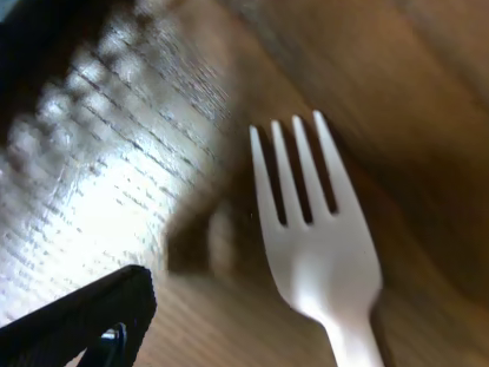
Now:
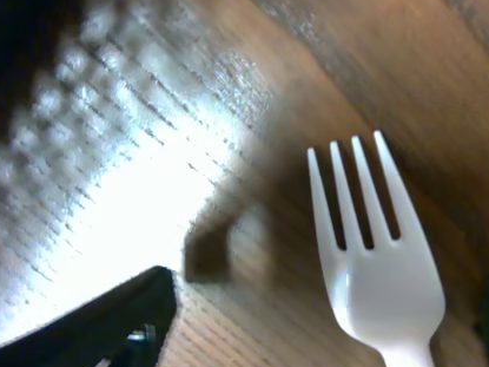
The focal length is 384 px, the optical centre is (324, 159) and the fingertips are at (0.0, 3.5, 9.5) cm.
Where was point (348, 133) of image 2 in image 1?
[290, 114]
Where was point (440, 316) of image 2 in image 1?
[376, 286]
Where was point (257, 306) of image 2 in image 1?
[225, 299]
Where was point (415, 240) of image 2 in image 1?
[351, 213]
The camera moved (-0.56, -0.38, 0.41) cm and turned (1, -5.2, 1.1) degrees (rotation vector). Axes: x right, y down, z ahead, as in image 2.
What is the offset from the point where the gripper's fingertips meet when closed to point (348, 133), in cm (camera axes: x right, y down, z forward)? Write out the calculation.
Same point in image 1: (290, 114)
Lens distortion: small
Without the rotation = (290, 114) rotated by (-1, 5.2, -1.1) degrees = (324, 121)
Parallax in x = 324 - 348 = -24 px
Pixels from centre = 324 - 324 = 0 px
Depth = (focal length × move right - pixels from centre × move ahead) / parallax = (384 × (-0.56) - 0 × 0.41) / (-24) = (-215.04 - 0) / (-24) = -215.04 / (-24) = 9.0 cm
Right of the camera = (x - centre x) × depth / focal length = (348 - 324) × 9.0 / 384 = 0.6 cm
Down from the camera = (y - centre y) × depth / focal length = (133 - 159) × 9.0 / 384 = -0.6 cm
Offset = (right, down, depth) - fingertips = (0.6, -0.6, 9.0) - (0.0, 3.5, 9.5) = (0.6, -4.1, -0.5) cm
Is that point where the fingertips would close? no
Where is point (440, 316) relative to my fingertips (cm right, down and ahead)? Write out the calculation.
Same point in image 1: (376, 286)
Lens distortion: small
Without the rotation = (376, 286) rotated by (-1, 5.2, -1.1) degrees = (415, 294)
Parallax in x = 415 - 440 = -25 px
Pixels from centre = 415 - 324 = 91 px
Depth = (focal length × move right - pixels from centre × move ahead) / parallax = (384 × (-0.56) - 91 × 0.41) / (-25) = (-215.04 - 37.31) / (-25) = -252.35 / (-25) = 10.1 cm
Right of the camera = (x - centre x) × depth / focal length = (440 - 324) × 10.1 / 384 = 3.1 cm
Down from the camera = (y - centre y) × depth / focal length = (316 - 159) × 10.1 / 384 = 4.1 cm
Offset = (right, down, depth) - fingertips = (3.1, 4.1, 10.1) - (0.0, 3.5, 9.5) = (3.1, 0.6, 0.6) cm
Is that point where the fingertips would close? maybe
